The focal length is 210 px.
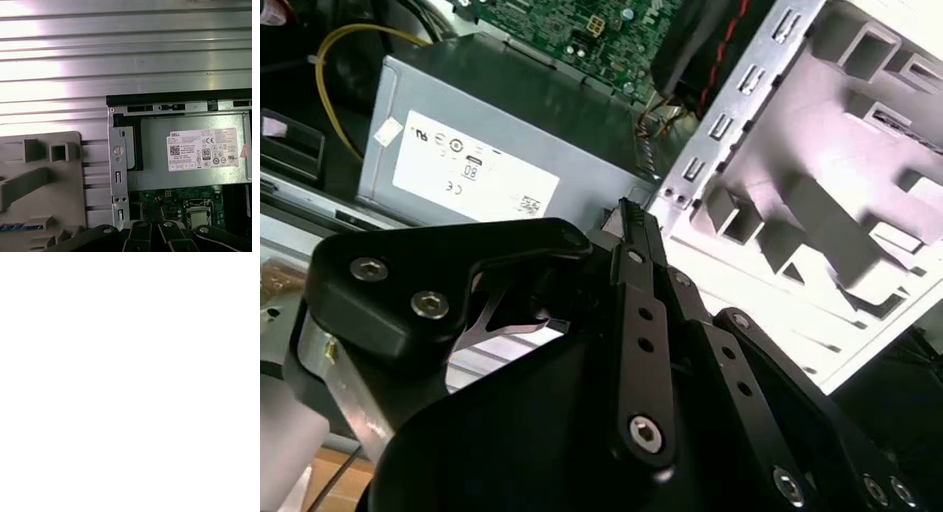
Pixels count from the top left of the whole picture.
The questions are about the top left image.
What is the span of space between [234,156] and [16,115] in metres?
0.365

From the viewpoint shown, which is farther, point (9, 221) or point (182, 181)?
point (9, 221)

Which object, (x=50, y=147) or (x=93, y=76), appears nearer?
(x=50, y=147)

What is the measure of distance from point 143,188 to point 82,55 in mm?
278

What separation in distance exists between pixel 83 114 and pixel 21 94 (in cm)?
12.0

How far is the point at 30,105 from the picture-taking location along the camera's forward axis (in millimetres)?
391

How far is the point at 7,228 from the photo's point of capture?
1.173ft

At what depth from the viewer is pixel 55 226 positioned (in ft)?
1.222

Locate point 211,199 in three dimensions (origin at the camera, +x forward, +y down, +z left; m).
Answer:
(0.354, 0.129, -0.151)

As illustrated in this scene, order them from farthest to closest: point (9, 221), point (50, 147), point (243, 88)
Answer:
point (9, 221) > point (50, 147) > point (243, 88)

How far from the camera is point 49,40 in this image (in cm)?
39.5

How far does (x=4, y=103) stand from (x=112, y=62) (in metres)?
0.212

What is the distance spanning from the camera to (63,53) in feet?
1.288

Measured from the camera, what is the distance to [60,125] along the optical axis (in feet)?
1.268

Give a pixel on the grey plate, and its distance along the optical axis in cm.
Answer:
[71,205], 37.3 cm

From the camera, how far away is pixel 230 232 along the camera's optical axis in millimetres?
349

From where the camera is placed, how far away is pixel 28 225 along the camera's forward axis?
0.351 metres

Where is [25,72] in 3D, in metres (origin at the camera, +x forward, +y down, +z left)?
(0.394, -0.098, 0.184)
